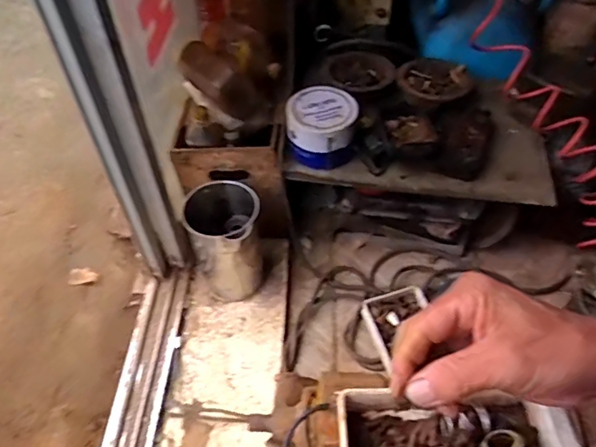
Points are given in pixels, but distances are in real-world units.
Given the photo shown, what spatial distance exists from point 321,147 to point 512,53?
44.9 centimetres

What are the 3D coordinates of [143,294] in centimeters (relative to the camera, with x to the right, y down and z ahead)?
(-30.5, 14.1, 97.2)

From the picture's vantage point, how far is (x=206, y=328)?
3.026 ft

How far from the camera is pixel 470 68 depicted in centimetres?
110.4

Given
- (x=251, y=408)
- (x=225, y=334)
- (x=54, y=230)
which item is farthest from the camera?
(x=54, y=230)

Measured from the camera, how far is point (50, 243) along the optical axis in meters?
0.999

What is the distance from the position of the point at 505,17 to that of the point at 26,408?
1.152 meters

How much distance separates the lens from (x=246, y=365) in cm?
87.2

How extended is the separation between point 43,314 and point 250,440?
43.3 centimetres

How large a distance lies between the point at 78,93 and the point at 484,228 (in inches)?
30.98

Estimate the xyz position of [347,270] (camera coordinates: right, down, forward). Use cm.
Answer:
(10.3, 9.7, 101.5)

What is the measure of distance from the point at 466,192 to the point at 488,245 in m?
0.205

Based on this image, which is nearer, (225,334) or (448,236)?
(225,334)

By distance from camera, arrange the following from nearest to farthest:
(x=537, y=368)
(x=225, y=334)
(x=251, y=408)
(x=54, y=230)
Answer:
(x=537, y=368), (x=251, y=408), (x=225, y=334), (x=54, y=230)

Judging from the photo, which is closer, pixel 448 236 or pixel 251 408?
pixel 251 408

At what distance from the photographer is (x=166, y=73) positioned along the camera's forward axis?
3.002 feet

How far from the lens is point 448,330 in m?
0.299

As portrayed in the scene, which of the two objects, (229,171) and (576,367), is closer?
(576,367)

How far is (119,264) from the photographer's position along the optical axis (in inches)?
39.82

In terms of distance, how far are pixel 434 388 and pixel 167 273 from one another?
30.59 inches

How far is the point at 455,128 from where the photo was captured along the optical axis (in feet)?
3.082

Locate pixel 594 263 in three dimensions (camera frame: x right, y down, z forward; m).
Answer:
(0.452, 0.062, 0.749)

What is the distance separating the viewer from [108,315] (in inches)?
37.27
